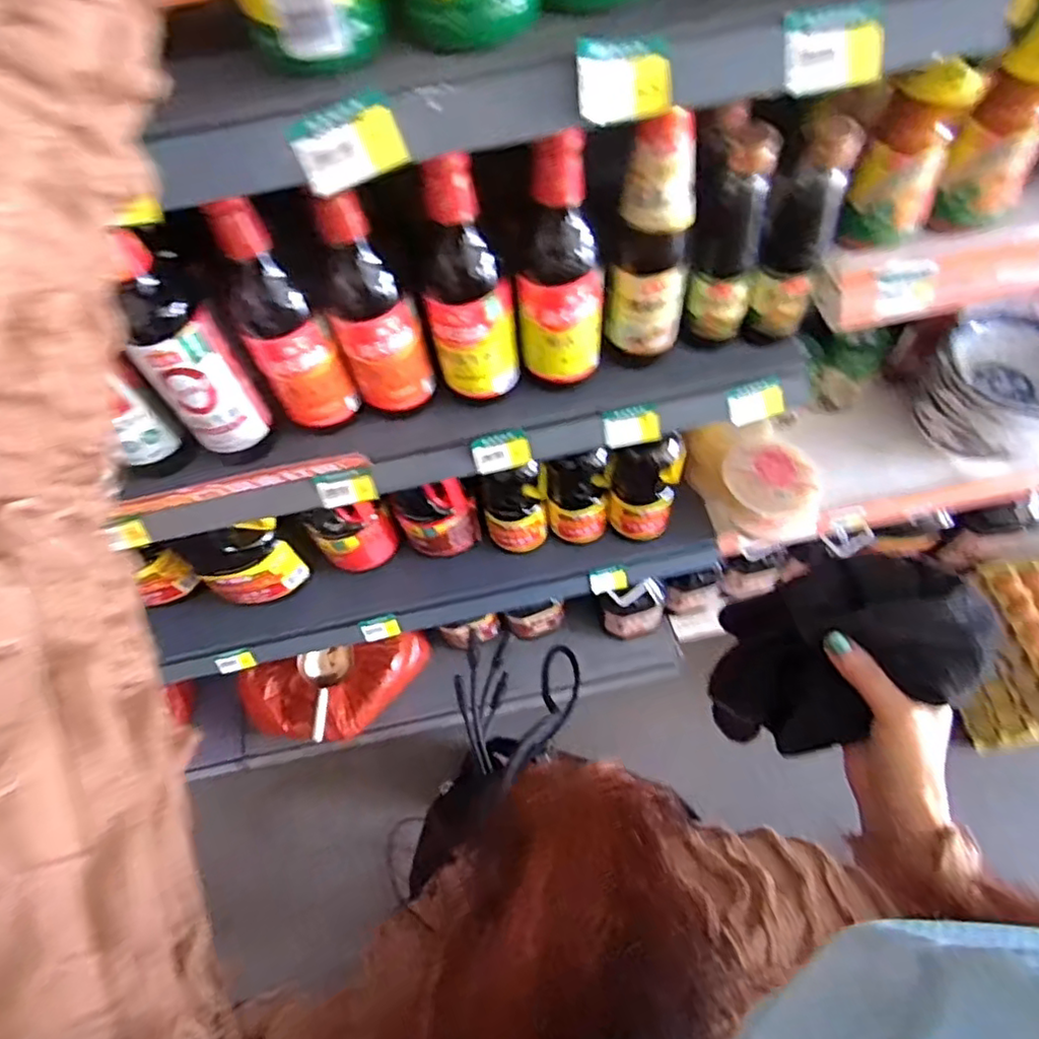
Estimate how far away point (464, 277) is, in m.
0.48
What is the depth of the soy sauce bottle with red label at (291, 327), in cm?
50.6
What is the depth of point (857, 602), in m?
0.40
